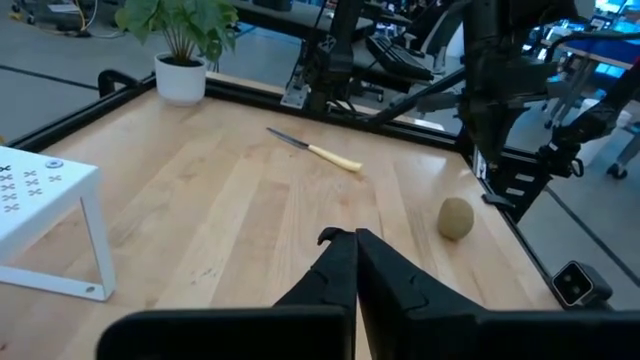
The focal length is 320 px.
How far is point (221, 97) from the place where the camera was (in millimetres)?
732

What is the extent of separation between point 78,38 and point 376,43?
3738mm

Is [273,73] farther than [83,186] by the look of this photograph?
Yes

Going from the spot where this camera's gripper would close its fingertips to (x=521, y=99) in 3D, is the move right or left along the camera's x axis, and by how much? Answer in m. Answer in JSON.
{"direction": "right", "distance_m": 0.228}

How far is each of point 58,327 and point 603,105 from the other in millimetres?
966

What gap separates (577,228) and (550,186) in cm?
60.9

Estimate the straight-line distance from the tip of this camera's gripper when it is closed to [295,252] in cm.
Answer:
29.1

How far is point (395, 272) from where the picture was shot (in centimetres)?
7.4

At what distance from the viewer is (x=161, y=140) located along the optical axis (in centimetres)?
53.3

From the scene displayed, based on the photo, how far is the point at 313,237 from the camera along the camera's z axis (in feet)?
1.377

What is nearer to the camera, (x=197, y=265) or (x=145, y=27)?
(x=197, y=265)

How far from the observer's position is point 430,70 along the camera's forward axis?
105.1cm

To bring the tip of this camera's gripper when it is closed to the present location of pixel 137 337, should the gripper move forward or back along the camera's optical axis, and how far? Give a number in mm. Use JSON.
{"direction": "back", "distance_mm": 73}

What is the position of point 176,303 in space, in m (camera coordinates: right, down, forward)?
(-0.137, 0.113, 0.302)

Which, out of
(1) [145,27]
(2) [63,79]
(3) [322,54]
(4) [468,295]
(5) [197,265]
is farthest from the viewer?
(2) [63,79]

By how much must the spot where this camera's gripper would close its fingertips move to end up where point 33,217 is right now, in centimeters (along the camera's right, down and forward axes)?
(-17.3, 0.0, 7.1)

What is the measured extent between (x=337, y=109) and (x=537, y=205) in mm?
2369

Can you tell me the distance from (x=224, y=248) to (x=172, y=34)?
1.320 ft

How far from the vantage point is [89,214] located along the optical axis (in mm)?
237

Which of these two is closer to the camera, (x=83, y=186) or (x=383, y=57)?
(x=83, y=186)

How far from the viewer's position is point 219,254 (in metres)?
0.362

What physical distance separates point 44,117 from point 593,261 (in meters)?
3.586

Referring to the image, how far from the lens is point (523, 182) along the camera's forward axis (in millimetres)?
791

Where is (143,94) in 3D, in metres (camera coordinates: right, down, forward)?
(-0.370, -0.183, 0.664)

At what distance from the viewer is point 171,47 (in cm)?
58.2

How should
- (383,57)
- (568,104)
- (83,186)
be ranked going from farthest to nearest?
1. (568,104)
2. (383,57)
3. (83,186)

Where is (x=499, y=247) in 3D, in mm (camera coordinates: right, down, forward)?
(269, 98, 488)
